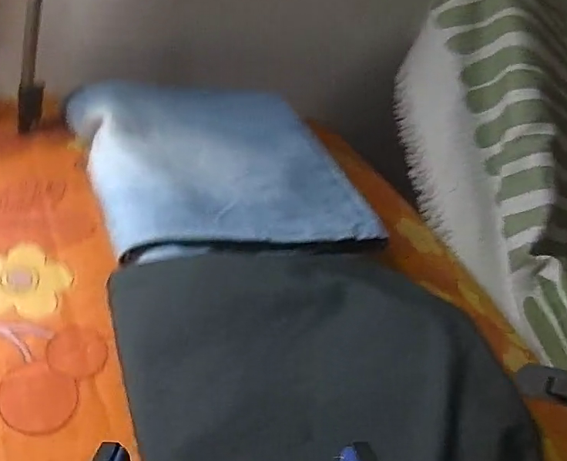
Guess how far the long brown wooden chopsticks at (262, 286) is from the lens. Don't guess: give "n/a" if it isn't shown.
n/a
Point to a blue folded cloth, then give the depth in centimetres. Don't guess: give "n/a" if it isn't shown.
(222, 173), 39 cm
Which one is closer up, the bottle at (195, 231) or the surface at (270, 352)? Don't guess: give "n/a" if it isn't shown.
n/a
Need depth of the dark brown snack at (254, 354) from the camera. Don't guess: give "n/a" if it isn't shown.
n/a
